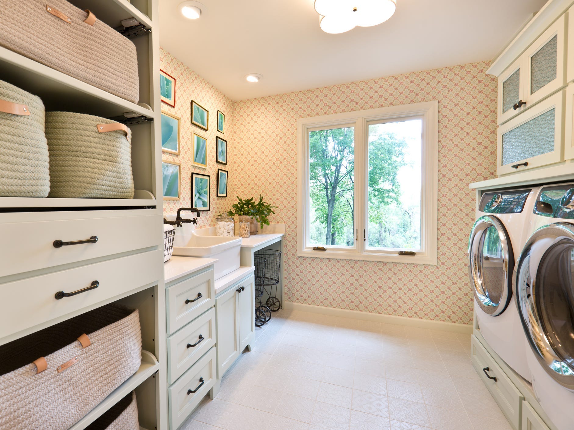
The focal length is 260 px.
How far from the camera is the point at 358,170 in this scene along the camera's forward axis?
2.75 metres

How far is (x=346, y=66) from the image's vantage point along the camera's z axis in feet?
7.86

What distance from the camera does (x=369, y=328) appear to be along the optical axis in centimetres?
257

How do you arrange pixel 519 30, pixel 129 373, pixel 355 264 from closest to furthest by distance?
pixel 129 373 → pixel 519 30 → pixel 355 264

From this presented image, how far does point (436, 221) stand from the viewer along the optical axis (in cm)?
250

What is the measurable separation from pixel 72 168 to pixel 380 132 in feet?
8.57

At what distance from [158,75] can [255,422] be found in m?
1.85

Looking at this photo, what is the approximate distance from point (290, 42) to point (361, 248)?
78.7 inches

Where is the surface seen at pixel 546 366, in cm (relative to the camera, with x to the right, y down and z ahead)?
(99, 58, 100)

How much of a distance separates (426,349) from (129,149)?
2539 millimetres

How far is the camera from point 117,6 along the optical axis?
1.02 metres

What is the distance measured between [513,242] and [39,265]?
1.87m

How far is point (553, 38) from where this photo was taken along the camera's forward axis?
1391mm

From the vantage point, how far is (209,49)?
2119 millimetres

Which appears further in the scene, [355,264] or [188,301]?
[355,264]

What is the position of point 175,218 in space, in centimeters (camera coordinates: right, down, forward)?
(-93, 3, 216)

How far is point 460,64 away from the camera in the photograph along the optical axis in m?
2.38

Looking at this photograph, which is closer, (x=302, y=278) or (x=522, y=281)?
(x=522, y=281)

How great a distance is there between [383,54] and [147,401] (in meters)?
2.82

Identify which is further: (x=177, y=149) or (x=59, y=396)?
(x=177, y=149)

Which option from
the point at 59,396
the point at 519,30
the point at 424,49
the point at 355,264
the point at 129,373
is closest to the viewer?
the point at 59,396

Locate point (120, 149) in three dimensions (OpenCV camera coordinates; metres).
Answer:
(-0.63, -0.25, 1.00)

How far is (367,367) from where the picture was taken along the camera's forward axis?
194 cm
